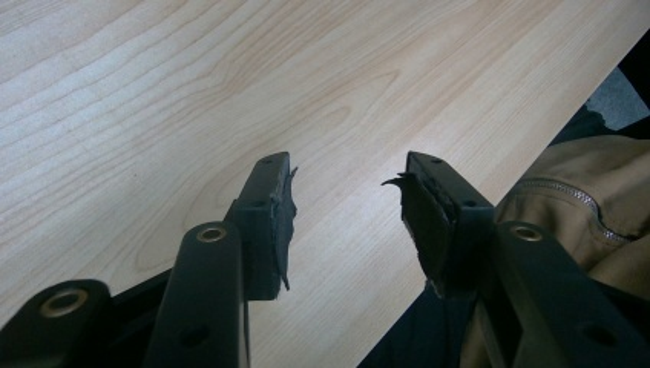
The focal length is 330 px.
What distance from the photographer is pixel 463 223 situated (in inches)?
3.01

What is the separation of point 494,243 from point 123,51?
201mm

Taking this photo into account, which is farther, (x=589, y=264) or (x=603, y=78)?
(x=603, y=78)

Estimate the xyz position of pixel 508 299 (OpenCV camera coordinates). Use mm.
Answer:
(37, 24, 67)

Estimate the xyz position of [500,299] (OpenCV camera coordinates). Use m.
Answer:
(0.037, 0.024, 0.070)

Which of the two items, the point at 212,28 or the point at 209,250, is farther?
the point at 212,28

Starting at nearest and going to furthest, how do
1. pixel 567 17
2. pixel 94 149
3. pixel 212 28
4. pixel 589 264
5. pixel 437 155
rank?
pixel 94 149 → pixel 212 28 → pixel 437 155 → pixel 589 264 → pixel 567 17

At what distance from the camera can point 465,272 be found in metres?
0.081

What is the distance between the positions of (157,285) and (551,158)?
1.184ft

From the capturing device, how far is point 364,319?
0.209 metres

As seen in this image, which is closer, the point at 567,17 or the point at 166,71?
the point at 166,71

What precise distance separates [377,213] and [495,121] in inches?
5.07

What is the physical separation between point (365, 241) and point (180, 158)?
0.401ft

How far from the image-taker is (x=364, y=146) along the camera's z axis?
222 millimetres

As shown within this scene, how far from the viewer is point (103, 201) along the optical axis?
0.557 feet

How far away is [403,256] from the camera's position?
0.223m

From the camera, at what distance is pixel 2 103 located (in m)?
0.161

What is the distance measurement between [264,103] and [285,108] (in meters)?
0.013

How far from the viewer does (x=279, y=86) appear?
207 millimetres

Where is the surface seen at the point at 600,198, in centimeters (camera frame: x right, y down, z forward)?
(23.8, 1.2, 28.5)

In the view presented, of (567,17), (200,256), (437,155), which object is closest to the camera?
(200,256)

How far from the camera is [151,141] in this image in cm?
18.0

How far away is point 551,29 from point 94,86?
0.356 metres
